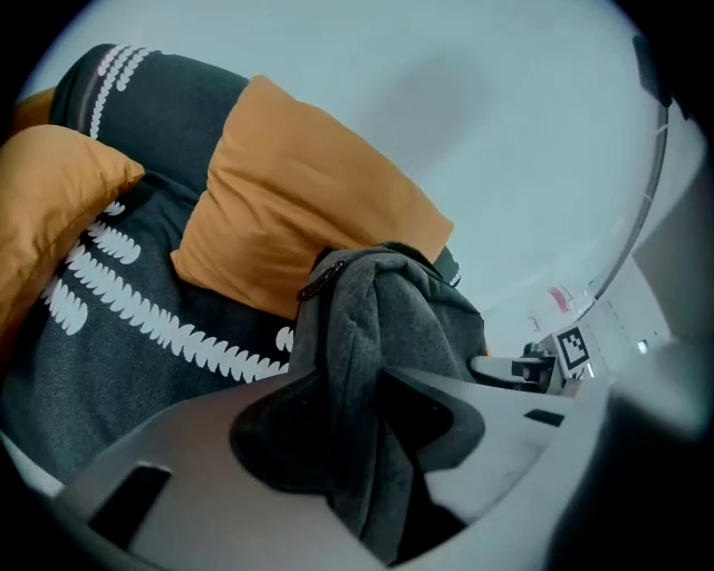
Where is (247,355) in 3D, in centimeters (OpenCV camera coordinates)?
(-16.0, 10.2, 21.0)

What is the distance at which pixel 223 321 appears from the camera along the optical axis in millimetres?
213

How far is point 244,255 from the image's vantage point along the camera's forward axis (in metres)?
0.22

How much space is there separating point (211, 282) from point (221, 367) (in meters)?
0.13

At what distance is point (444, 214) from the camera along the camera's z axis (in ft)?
1.56

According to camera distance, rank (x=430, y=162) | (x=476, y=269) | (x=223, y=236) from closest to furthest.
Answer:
1. (x=223, y=236)
2. (x=430, y=162)
3. (x=476, y=269)

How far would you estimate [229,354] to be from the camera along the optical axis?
195 mm

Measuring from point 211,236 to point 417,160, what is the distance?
0.47 m

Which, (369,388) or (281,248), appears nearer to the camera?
(369,388)

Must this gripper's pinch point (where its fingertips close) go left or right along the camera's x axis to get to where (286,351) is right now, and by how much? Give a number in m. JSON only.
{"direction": "left", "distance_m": 0.121}

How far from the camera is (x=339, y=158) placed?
219 mm

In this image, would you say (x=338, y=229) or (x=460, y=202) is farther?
(x=460, y=202)

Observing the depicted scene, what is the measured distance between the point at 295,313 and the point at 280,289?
52 millimetres

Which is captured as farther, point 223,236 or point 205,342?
point 223,236

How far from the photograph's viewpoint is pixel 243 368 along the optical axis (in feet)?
0.65

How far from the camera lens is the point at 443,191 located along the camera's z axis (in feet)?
1.37

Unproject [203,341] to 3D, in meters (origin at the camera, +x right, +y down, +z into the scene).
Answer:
(-0.212, 0.079, 0.179)

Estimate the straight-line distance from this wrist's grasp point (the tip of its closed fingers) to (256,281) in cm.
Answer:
22.1

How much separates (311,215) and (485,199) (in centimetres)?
55.1

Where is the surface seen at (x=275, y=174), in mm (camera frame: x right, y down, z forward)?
(-115, -155, 197)

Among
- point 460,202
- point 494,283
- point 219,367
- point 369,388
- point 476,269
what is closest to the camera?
point 369,388

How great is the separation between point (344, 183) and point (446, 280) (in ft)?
1.76

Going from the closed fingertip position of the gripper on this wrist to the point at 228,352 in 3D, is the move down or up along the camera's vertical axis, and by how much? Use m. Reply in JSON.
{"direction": "down", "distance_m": 0.043}

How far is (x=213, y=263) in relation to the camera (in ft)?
0.70

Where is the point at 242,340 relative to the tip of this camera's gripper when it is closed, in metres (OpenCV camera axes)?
(-0.178, 0.030, 0.106)

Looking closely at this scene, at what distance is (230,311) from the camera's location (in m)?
0.23

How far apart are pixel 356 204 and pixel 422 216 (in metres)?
0.16
